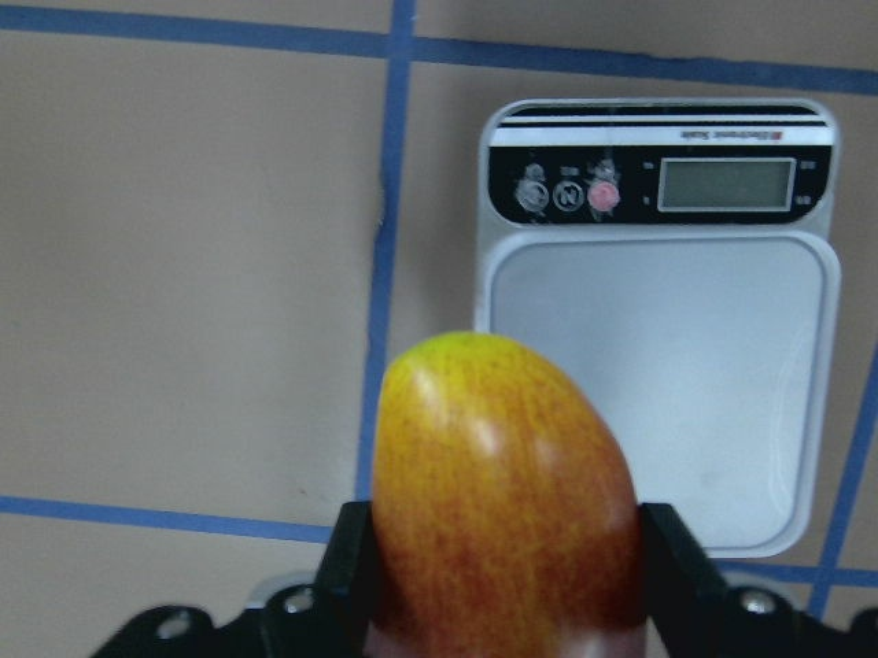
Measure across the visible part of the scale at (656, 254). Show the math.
True size ≈ 15.9 cm
Opposite edges: (476, 327), (833, 327)
Size in pixels = 833 - 476 = 357 px
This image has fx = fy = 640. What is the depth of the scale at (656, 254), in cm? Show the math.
Distance = focal length · true size / size in pixels = 640 · 15.9 / 357 = 28.5 cm
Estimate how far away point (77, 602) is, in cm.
35.3
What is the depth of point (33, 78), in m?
0.278
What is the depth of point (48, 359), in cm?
31.4
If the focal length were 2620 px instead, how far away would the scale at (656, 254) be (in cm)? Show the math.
Distance = focal length · true size / size in pixels = 2620 · 15.9 / 357 = 116.7 cm
